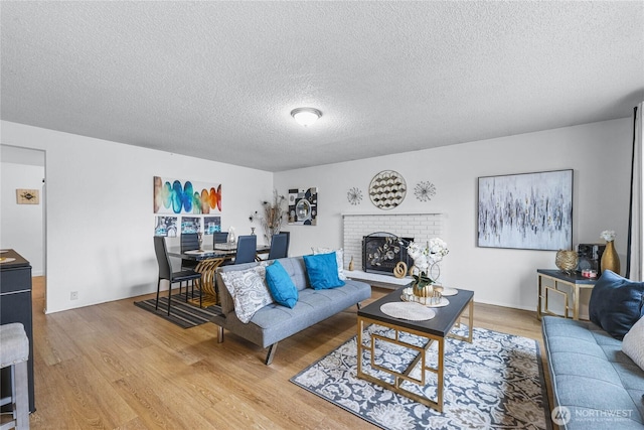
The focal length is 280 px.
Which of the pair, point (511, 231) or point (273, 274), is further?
point (511, 231)

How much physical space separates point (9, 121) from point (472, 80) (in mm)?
5078

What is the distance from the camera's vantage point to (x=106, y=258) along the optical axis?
13.5 feet

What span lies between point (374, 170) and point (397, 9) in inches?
145

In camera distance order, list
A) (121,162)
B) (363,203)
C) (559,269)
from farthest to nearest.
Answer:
(363,203) > (121,162) > (559,269)

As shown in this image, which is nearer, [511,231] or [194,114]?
[194,114]

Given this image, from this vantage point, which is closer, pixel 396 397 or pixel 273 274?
pixel 396 397

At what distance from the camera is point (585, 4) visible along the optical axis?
1497 mm

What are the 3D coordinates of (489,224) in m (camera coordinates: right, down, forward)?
(2.41, 0.13, 3.97)

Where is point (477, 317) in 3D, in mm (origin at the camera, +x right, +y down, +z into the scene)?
(1941, 1281, 3443)

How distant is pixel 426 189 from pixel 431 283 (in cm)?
249

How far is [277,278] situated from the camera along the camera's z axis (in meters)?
2.62

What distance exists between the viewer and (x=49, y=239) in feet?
11.8

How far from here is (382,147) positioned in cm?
447

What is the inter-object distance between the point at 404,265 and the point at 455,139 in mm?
2112

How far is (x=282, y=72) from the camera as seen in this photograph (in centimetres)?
217

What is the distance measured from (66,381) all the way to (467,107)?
4272 millimetres

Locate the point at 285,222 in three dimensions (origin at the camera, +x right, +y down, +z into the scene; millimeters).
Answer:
(-875, 168, 6570)

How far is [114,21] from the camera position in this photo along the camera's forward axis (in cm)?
162

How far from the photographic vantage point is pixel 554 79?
228cm

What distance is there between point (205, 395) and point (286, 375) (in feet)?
1.94

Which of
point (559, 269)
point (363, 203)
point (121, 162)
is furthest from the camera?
point (363, 203)

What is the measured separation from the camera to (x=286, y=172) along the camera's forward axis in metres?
6.55
